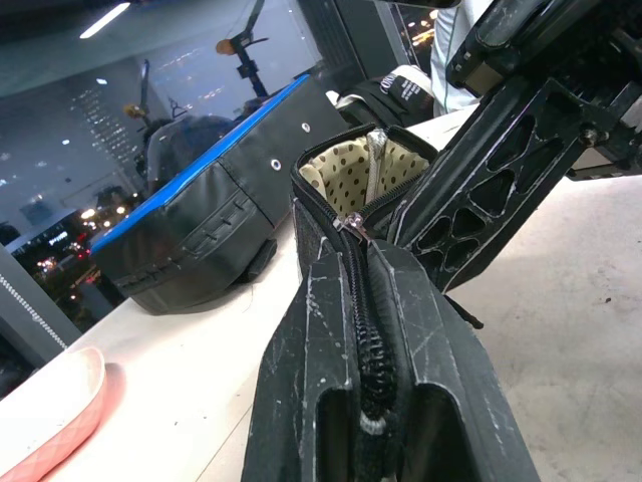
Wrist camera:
[request] depth from camera for the spot at pixel [129, 255]
Use mm. A rough figure will do. Use a full sentence.
[reply] In camera coordinates, the spot at pixel [129, 255] has a depth of 394 mm.
[request] depth from camera for the spot at pixel [352, 272]
Use mm. A rough figure will do. Use a full sentence.
[reply] In camera coordinates, the spot at pixel [352, 272] has a depth of 87 mm.
[request] depth from camera for the metal zipper slider at [347, 220]
Use mm. A rough figure will do. Use a full sentence.
[reply] In camera coordinates, the metal zipper slider at [347, 220] has a depth of 105 mm.
[request] depth from camera for the spot at pixel [445, 258]
Use mm. A rough figure will do. Use a full sentence.
[reply] In camera coordinates, the spot at pixel [445, 258] has a depth of 108 mm.
[request] depth from camera for the spot at pixel [271, 215]
Use mm. A rough figure will do. Use a full sentence.
[reply] In camera coordinates, the spot at pixel [271, 215] has a depth of 416 mm.
[request] depth from camera for the spot at pixel [405, 459]
Use mm. A rough figure will do. Use a full sentence.
[reply] In camera coordinates, the spot at pixel [405, 459] has a depth of 61 mm.
[request] Need to know how much deeper the spot at pixel [92, 368] is than the spot at pixel [415, 141]. Use mm. A rough figure will do. Use a full sentence.
[reply] The extra depth of the spot at pixel [92, 368] over the spot at pixel [415, 141] is 169 mm.
